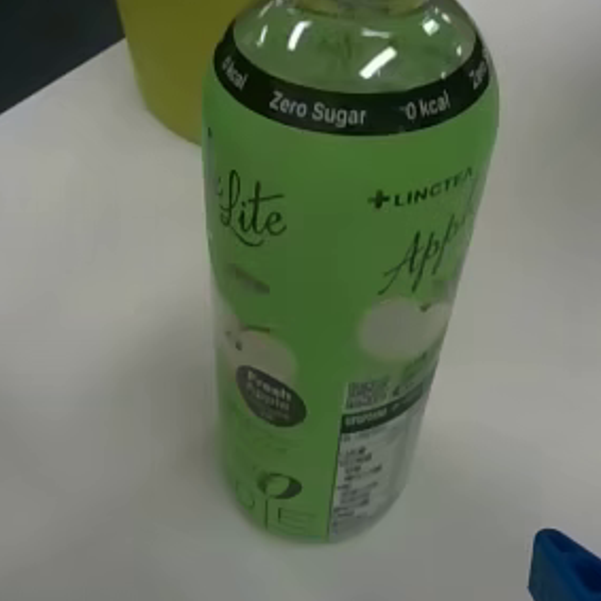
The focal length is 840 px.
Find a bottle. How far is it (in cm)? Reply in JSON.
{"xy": [347, 141], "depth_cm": 15.3}
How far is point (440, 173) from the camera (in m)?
0.16
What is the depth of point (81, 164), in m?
0.41
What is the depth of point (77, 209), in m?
0.39
